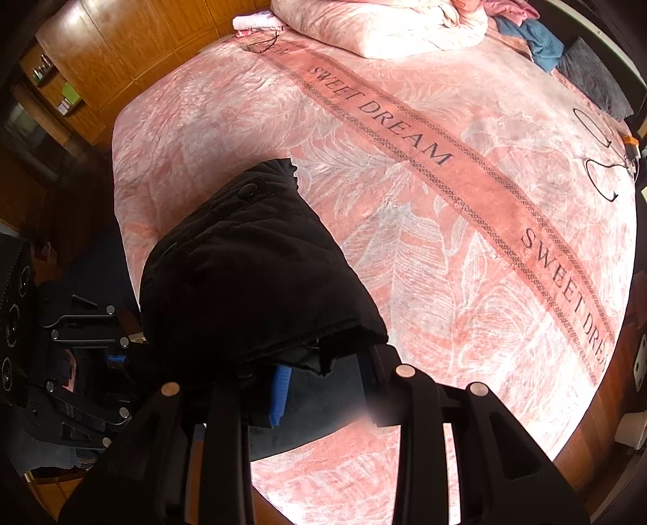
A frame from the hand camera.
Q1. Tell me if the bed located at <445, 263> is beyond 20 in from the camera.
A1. Nope.

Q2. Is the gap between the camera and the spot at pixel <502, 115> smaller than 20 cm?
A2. Nope.

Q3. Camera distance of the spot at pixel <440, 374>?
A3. 26.2 cm, roughly.

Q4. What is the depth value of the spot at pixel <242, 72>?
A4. Roughly 52.9 cm from the viewpoint.

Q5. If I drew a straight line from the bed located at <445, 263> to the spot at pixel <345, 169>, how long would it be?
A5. The distance is about 20.6 cm.

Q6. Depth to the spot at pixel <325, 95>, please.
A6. 43.9 cm.

